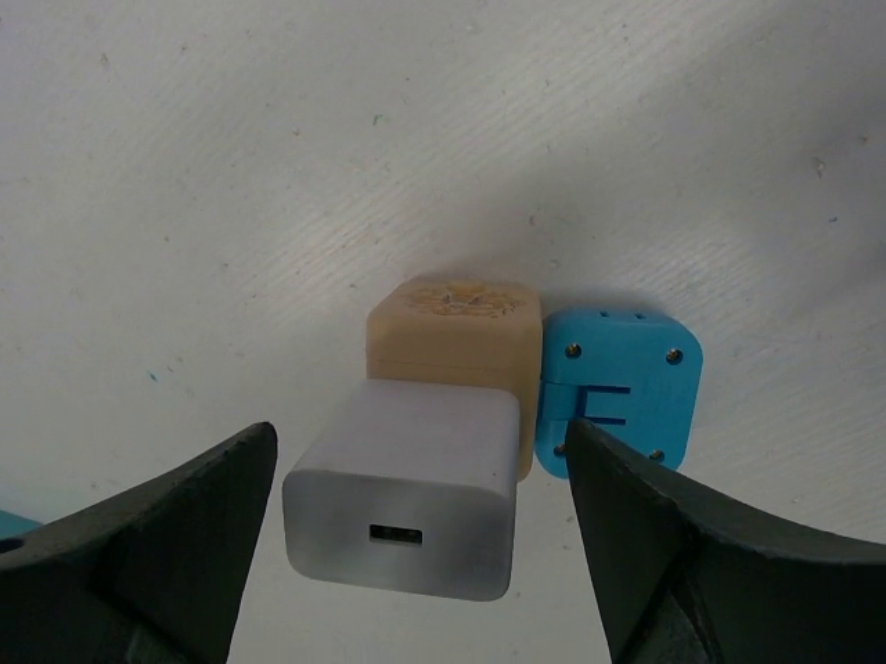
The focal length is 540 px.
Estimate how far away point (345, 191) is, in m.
0.21
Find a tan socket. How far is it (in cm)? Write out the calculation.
Pixel: (457, 332)
Edge pixels: (368, 371), (539, 383)
Size in the image = √((539 - 368)² + (383 - 371)²) = 171 px
True size ≈ 5.5 cm
Depth = focal length × true size / size in the image = 540 × 5.5 / 171 = 17.4 cm
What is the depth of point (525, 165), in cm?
20.2
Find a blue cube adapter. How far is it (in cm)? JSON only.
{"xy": [619, 370], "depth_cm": 19.4}
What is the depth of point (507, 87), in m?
0.20
